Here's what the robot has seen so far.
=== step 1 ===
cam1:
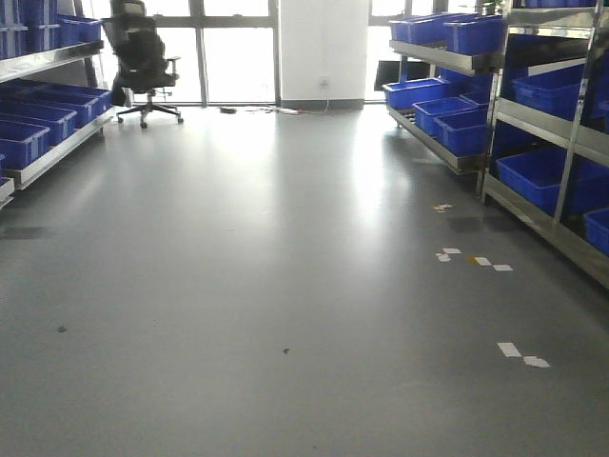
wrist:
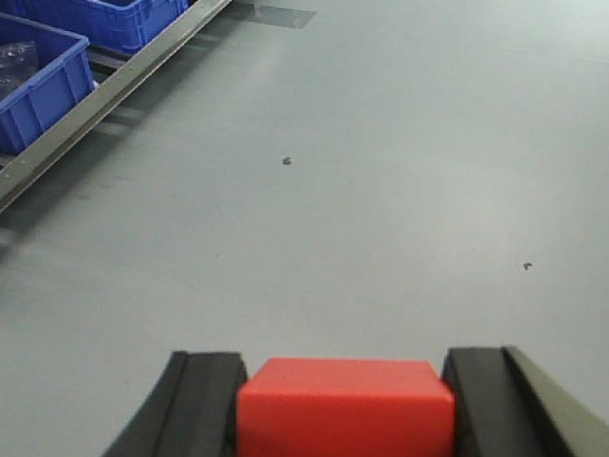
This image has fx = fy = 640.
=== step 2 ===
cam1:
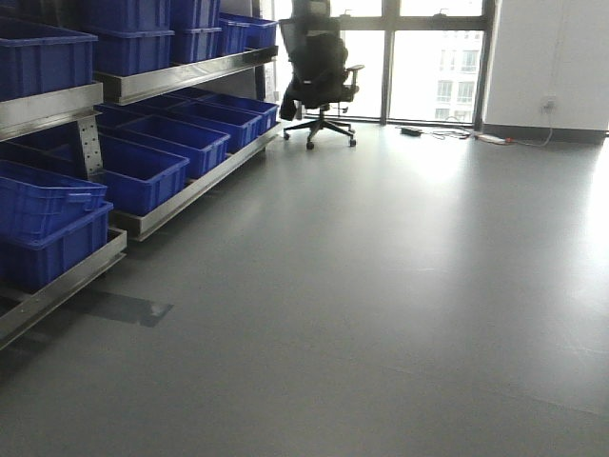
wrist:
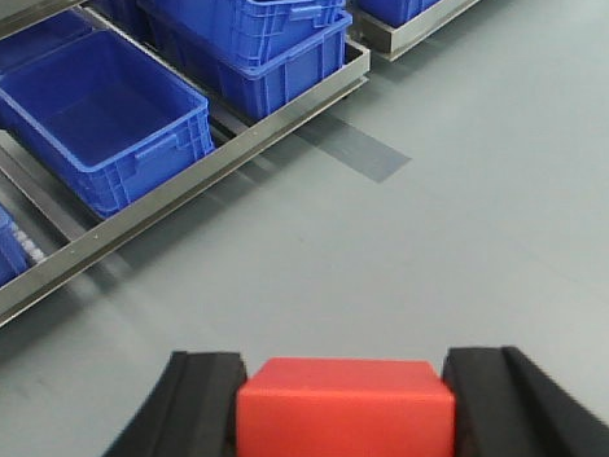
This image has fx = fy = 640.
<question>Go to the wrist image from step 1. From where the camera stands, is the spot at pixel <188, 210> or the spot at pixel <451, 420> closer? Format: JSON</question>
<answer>{"estimate": "spot at pixel <451, 420>"}</answer>
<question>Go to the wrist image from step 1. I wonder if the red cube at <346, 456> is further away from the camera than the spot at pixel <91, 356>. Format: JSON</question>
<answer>{"estimate": false}</answer>
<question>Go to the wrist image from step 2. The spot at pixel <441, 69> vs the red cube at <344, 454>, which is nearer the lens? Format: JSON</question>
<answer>{"estimate": "red cube at <344, 454>"}</answer>
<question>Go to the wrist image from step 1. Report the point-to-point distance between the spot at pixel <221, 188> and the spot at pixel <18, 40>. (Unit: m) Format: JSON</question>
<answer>{"estimate_m": 0.68}</answer>
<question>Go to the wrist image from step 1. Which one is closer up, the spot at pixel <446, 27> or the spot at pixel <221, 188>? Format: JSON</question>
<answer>{"estimate": "spot at pixel <221, 188>"}</answer>
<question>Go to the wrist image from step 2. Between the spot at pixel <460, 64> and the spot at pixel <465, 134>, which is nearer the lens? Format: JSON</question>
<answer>{"estimate": "spot at pixel <465, 134>"}</answer>
